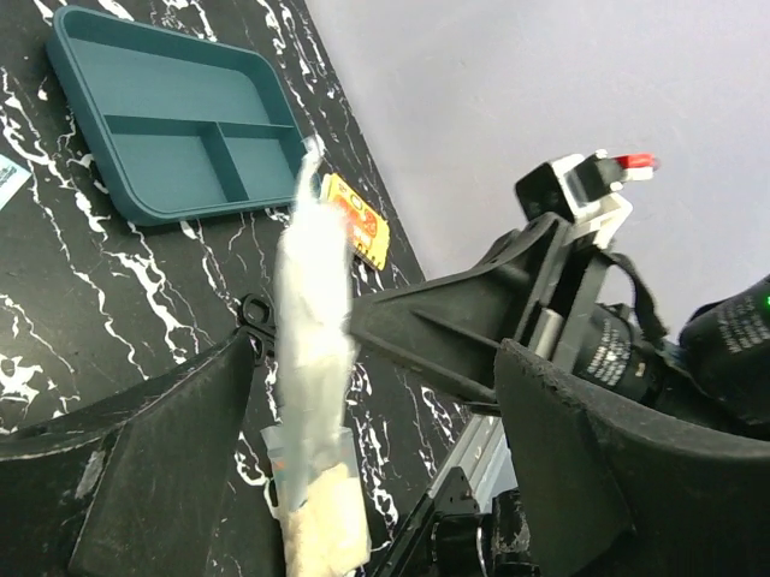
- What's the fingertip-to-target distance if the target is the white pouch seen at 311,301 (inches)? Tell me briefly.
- Distance is 1.3 inches.
